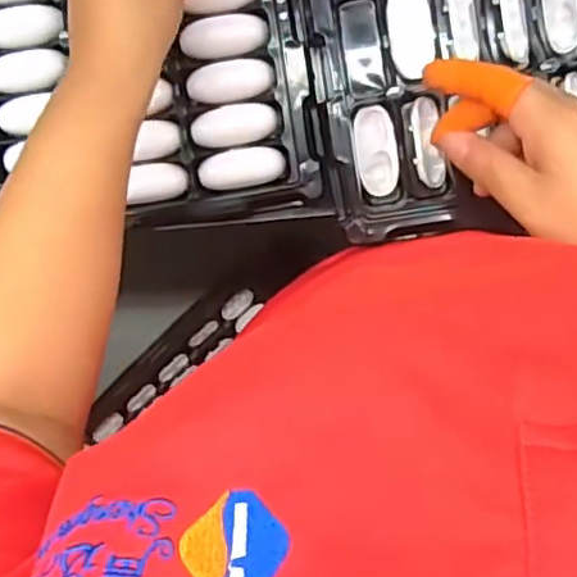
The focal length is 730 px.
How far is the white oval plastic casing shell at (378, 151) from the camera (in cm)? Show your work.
Edges: (369, 106), (381, 198)
Actual size ≈ 6.2 cm
Apparent size = √((381 − 369)² + (198 − 106)²) = 93 px
Distance = focal length × actual size ÷ apparent size = 730 × 6.2 ÷ 93 = 48.7 cm
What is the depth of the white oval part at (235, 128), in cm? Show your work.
Edges: (190, 133), (279, 117)
Actual size ≈ 6.4 cm
Apparent size = √((279 − 190)² + (133 − 117)²) = 90 px
Distance = focal length × actual size ÷ apparent size = 730 × 6.4 ÷ 90 = 51.9 cm
